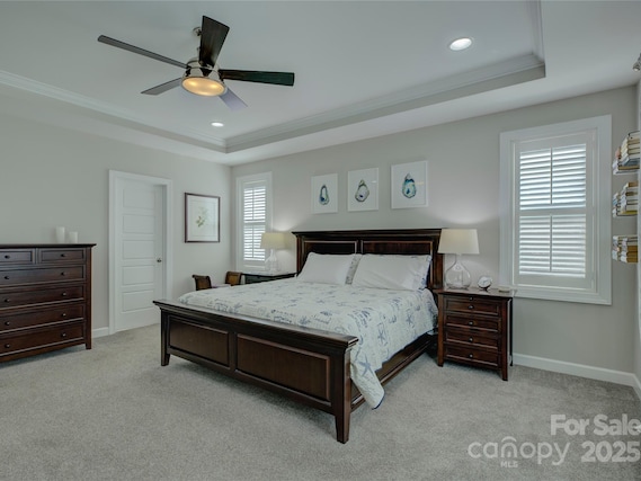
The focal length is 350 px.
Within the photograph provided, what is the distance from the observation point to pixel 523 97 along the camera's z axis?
11.2ft

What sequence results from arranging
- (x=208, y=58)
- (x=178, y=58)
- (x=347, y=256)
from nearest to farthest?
(x=208, y=58)
(x=178, y=58)
(x=347, y=256)

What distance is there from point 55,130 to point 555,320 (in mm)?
5819

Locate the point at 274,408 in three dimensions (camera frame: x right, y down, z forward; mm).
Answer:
(-347, 1247, 2594)

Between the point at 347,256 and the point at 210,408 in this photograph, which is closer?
the point at 210,408

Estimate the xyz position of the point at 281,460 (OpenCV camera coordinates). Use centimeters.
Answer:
(-23, 126, 201)

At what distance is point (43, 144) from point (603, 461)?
5683 mm

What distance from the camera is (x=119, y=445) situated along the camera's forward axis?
2105 mm

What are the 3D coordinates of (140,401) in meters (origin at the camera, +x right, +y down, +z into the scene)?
(-1.41, 1.25, 2.67)

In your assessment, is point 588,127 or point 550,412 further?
point 588,127

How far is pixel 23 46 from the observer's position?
2.71 meters

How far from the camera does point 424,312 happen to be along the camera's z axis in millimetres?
3568

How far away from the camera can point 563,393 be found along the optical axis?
295cm

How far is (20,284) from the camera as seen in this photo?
3.39 meters

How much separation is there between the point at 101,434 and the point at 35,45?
2.98 metres

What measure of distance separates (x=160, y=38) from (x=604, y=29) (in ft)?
10.2

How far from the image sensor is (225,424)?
2.37 metres

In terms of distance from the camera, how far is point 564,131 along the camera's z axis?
3423 mm

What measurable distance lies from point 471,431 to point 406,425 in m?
0.41

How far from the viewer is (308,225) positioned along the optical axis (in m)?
5.33

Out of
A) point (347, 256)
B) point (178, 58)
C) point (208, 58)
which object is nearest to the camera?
point (208, 58)

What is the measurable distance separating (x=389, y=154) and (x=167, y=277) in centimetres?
367

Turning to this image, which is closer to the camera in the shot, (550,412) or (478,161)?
(550,412)
